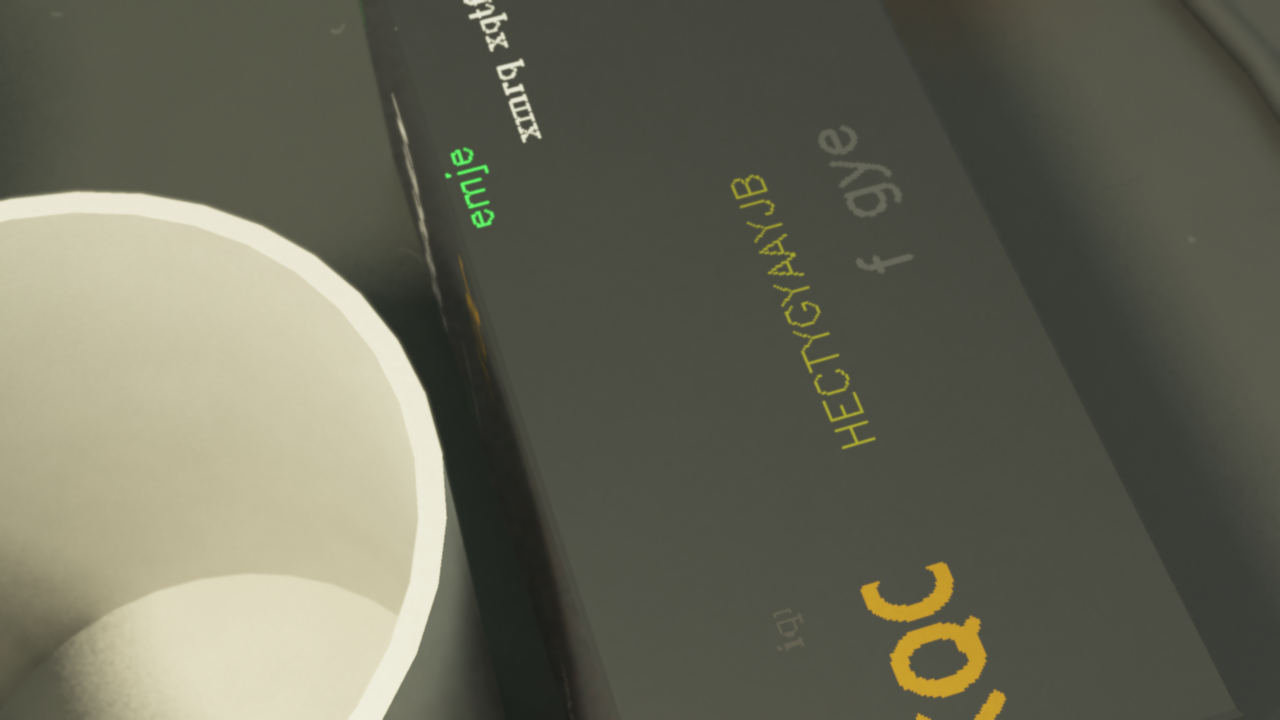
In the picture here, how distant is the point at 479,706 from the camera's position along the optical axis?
0.782 ft

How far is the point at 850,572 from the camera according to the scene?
0.697 feet

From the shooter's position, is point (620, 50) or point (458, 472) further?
point (458, 472)

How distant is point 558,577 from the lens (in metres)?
0.228

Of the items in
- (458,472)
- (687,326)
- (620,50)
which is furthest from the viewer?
(458,472)

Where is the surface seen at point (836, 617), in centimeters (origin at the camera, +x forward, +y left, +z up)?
(21.0, -2.2, -2.8)

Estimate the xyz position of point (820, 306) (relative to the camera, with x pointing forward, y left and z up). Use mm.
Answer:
(231, -22, 6)

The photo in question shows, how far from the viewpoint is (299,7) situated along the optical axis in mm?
385

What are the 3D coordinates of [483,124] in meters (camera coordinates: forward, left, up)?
(0.247, 0.020, 0.031)

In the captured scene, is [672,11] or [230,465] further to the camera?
[230,465]

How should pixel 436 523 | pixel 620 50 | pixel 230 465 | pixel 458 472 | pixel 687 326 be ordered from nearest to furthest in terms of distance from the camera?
1. pixel 436 523
2. pixel 687 326
3. pixel 620 50
4. pixel 230 465
5. pixel 458 472

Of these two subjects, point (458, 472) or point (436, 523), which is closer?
point (436, 523)

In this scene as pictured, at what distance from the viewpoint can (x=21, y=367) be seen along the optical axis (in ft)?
0.827

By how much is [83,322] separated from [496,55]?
0.211ft

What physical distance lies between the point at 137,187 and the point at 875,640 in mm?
206

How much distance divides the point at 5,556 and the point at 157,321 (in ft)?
0.188

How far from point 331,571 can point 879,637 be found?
0.126m

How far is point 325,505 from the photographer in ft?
0.934

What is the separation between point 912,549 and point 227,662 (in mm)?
137

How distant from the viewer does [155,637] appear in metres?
0.309

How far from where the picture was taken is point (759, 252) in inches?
9.26

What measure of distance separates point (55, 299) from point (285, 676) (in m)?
0.088

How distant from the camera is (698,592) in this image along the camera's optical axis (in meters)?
0.212
